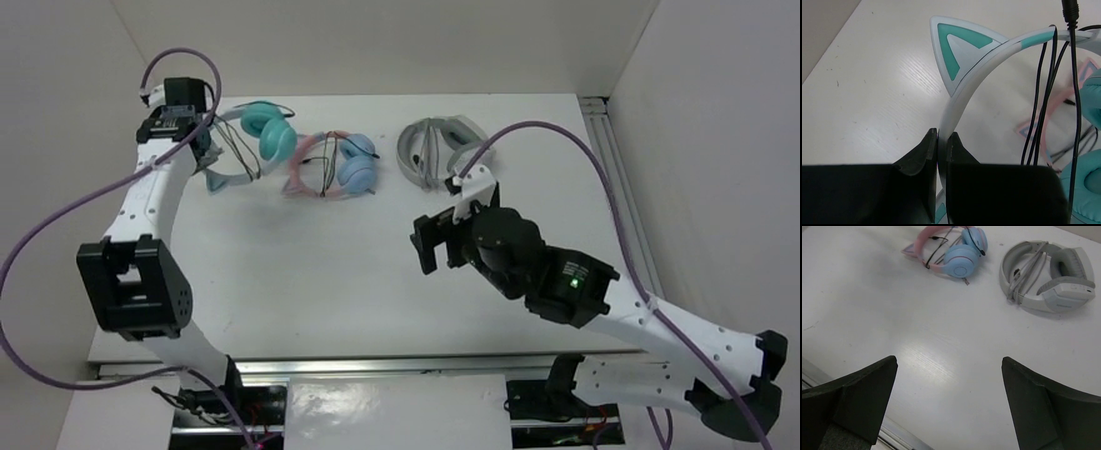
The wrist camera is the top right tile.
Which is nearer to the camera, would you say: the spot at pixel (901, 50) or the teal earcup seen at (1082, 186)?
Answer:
It's the teal earcup seen at (1082, 186).
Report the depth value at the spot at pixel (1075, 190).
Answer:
It's 0.154 meters away.
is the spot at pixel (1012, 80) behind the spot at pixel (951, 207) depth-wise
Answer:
Yes.
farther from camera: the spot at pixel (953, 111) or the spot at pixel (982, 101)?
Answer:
The spot at pixel (982, 101), it's more distant.
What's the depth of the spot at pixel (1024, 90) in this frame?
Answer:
Looks like 0.326 meters.
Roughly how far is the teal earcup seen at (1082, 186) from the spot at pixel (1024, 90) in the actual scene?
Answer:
Looks like 0.203 meters.
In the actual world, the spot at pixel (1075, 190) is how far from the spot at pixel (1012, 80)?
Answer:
Straight line: 0.210 meters.
